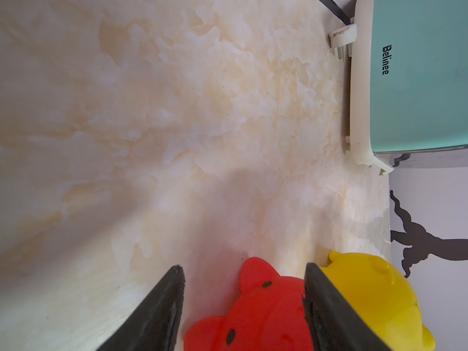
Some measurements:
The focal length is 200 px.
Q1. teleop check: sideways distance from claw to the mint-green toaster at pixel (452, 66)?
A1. right by 26.9 centimetres

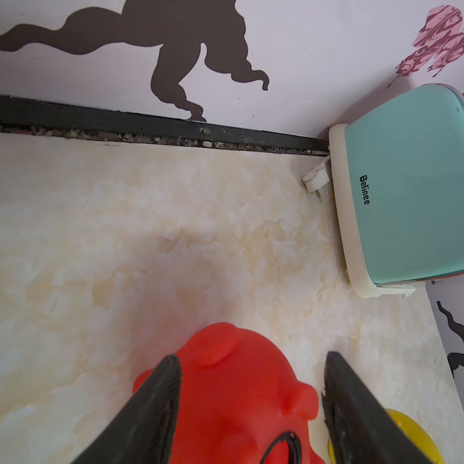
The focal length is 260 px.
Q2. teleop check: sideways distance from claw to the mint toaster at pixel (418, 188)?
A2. right by 21.9 centimetres

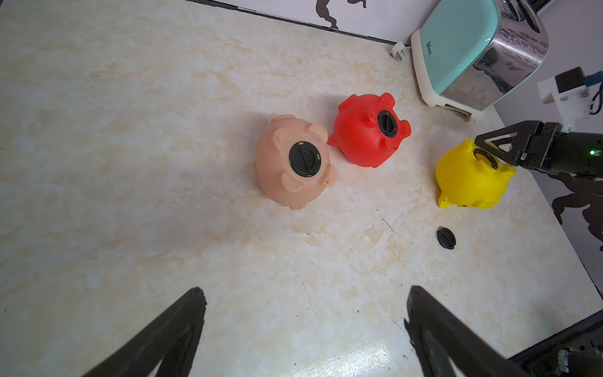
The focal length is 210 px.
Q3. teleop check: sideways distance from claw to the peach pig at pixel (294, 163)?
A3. left by 1.3 centimetres

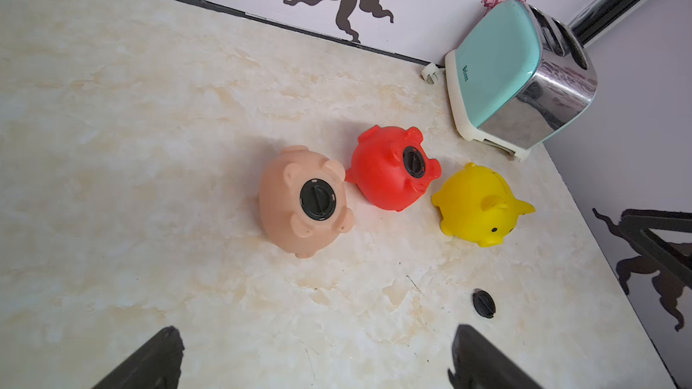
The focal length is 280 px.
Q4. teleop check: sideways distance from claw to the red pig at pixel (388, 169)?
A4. right by 9.6 centimetres

